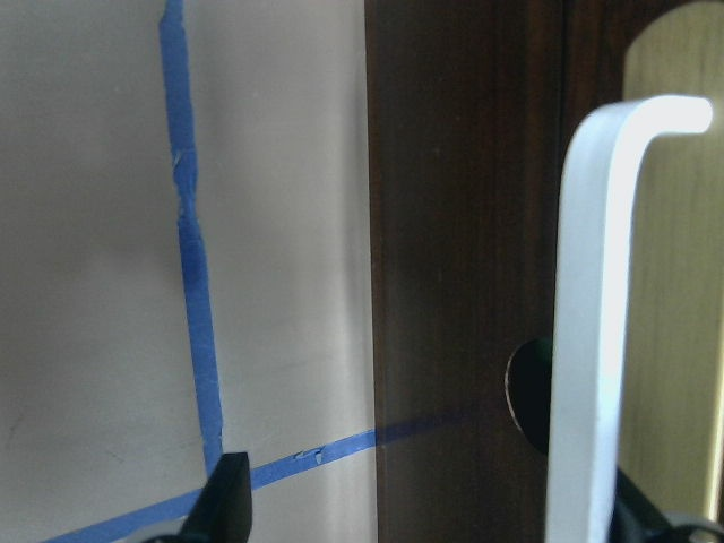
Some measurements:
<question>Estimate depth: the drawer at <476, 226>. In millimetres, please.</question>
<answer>around 189 mm</answer>
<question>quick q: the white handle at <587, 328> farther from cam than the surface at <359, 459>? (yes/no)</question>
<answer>no</answer>
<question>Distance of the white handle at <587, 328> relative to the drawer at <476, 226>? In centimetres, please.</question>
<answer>around 7.8 cm</answer>
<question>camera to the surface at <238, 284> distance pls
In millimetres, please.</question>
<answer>around 245 mm</answer>
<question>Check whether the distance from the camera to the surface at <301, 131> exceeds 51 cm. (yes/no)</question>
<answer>no</answer>
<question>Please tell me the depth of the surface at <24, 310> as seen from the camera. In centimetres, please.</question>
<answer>around 20.4 cm</answer>
